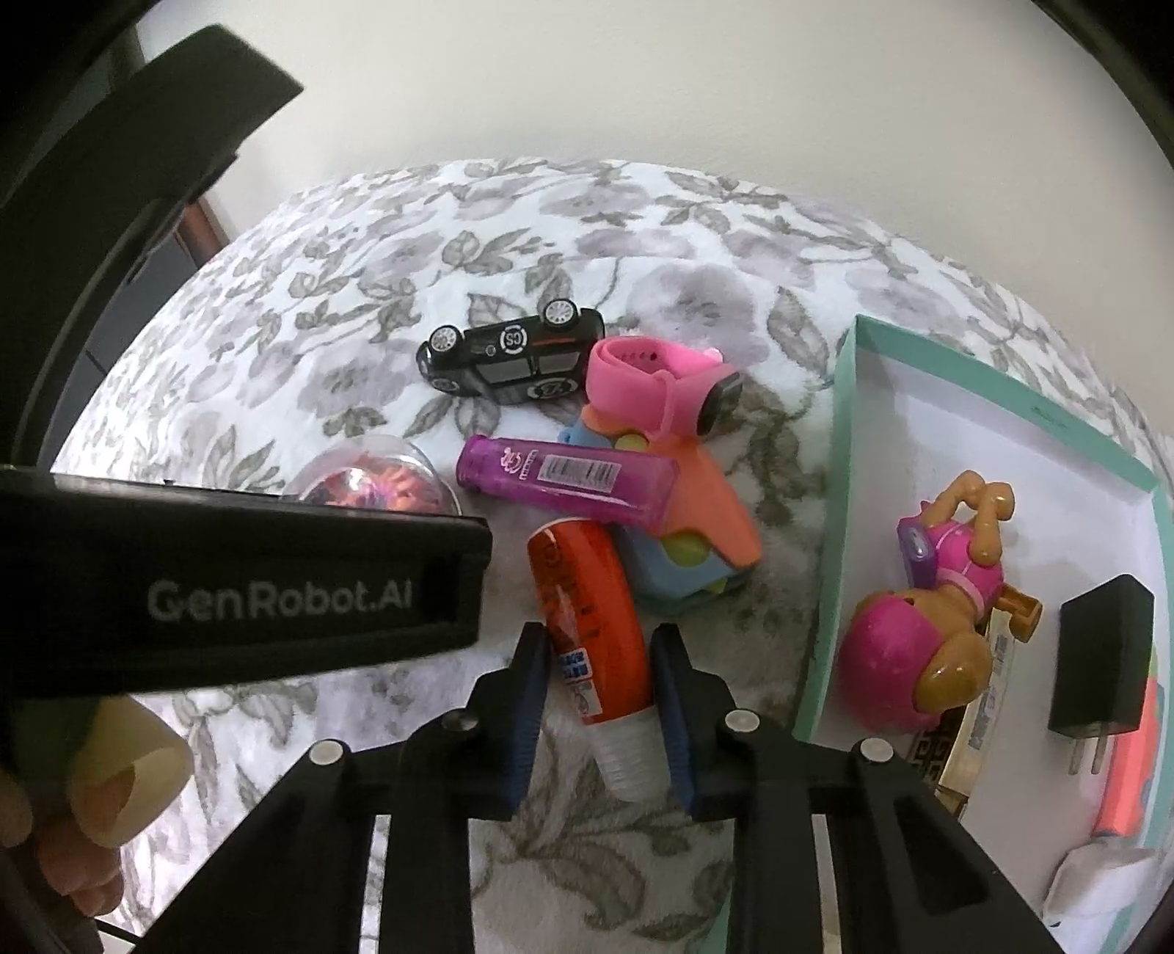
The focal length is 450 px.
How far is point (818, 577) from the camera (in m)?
0.129
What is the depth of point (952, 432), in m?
0.143
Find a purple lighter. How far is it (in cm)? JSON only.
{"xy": [565, 481], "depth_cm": 12.4}
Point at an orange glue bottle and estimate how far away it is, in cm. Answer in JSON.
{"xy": [591, 609], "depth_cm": 10.8}
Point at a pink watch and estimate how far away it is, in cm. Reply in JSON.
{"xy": [660, 386], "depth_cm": 11.8}
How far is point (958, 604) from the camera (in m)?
0.085
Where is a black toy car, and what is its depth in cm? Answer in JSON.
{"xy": [513, 357], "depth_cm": 15.1}
